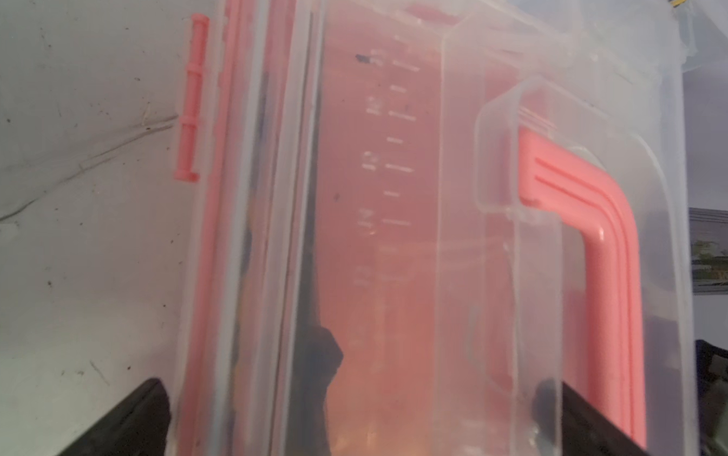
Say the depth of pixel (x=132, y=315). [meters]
0.16 m
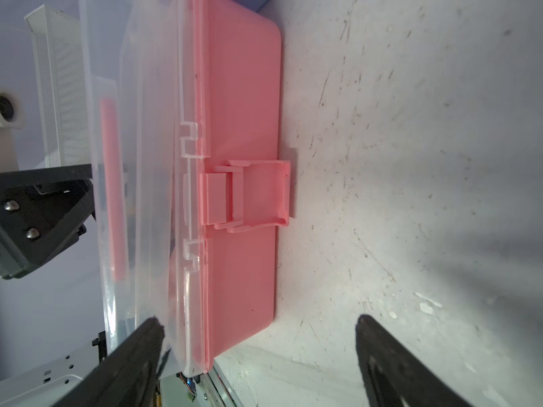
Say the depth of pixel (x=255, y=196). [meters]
0.17 m
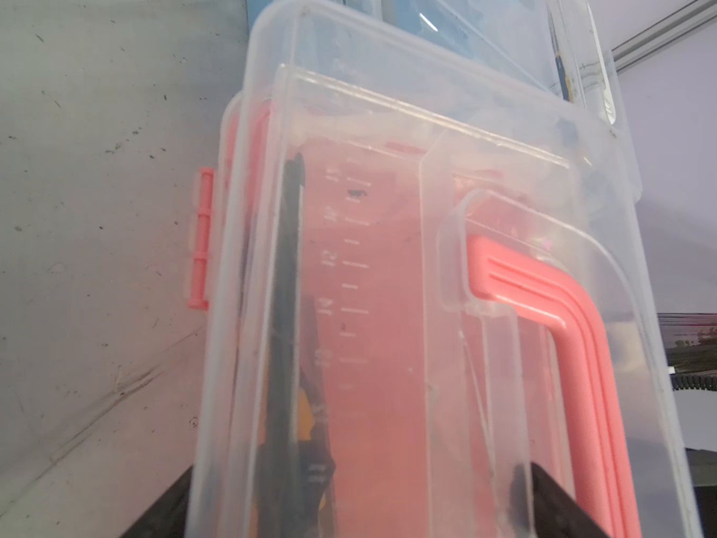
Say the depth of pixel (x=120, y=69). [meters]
0.16 m
